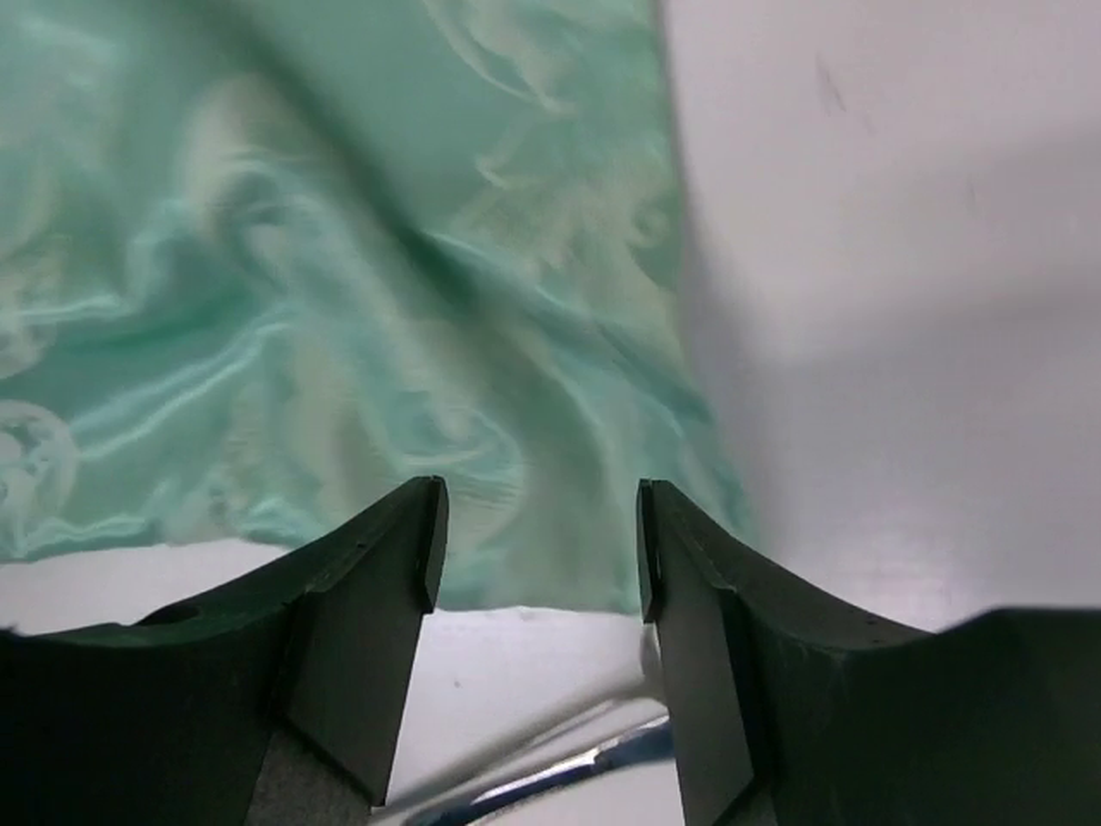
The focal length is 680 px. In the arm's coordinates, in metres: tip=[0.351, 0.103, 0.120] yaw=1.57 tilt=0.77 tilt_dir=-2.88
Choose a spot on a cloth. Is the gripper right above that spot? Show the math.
Cloth: at (334, 250)
Spot straight below the gripper: (619, 427)
Offset right in the image ≈ -0.105 m
Offset up in the image ≈ 0.064 m
Image right, in the arm's axes = (cos(yaw), sin(yaw)) = (cos(1.57), sin(1.57)) = (0.001, 1.000)
Image up, in the arm's axes = (-sin(yaw), cos(yaw)) = (-1.000, 0.001)
Move = offset right · image right + offset up · image up = -0.105 · (0.001, 1.000) + 0.064 · (-1.000, 0.001) = (-0.064, -0.105) m
Goal = tip + move = (0.351, 0.103) + (-0.064, -0.105) = (0.287, -0.002) m
Distance to move = √((-0.064)² + (-0.105)²) = 0.123 m
Lined up (within 0.02 m)? 0.123 ≥ 0.02, so no
